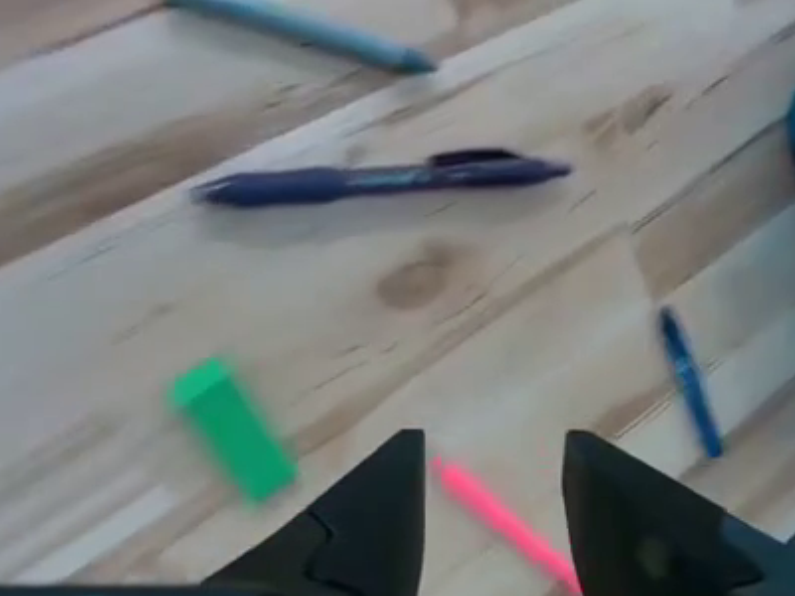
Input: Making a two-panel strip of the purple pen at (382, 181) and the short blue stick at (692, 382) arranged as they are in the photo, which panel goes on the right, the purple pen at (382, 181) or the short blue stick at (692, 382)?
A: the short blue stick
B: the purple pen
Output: A
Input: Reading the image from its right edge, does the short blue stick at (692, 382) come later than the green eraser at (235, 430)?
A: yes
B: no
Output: B
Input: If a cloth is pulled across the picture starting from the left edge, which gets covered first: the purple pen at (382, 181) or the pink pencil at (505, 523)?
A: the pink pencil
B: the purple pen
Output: B
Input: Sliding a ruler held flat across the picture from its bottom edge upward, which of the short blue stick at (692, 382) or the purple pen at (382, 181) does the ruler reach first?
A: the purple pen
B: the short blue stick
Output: B
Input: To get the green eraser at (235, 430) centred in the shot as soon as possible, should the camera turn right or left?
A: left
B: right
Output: A
